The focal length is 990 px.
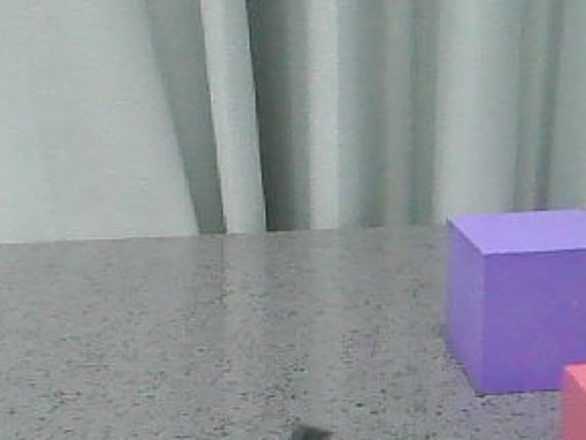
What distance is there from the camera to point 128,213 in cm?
65.7

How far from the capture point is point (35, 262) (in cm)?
61.0

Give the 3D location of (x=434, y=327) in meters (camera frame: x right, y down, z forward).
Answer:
(0.068, 0.052, 0.477)

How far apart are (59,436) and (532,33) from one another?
0.430 m

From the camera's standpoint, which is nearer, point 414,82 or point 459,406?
point 459,406

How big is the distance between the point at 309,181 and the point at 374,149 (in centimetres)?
4.9

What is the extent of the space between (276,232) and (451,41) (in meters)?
0.166

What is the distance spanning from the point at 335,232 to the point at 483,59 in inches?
5.66

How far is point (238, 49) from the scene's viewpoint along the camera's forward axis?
0.632 metres

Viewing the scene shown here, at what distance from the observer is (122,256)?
613 millimetres

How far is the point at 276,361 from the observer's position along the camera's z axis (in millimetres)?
440

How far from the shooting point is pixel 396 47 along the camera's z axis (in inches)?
25.99

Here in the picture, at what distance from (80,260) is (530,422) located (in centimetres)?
32.9

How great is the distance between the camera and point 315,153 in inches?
26.13

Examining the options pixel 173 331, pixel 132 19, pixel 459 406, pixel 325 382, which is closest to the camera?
pixel 459 406

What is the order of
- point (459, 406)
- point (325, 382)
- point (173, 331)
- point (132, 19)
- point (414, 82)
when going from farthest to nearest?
point (414, 82) → point (132, 19) → point (173, 331) → point (325, 382) → point (459, 406)

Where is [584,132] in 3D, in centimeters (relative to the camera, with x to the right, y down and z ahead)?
(19.6, -5.8, 67.7)

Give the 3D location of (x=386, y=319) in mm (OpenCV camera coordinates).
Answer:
(46, 49, 489)

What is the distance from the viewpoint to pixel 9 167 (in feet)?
2.120

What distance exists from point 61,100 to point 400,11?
8.84 inches

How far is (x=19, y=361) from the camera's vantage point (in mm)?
454

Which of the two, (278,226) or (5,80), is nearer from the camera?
(5,80)

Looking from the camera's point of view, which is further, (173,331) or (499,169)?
(499,169)
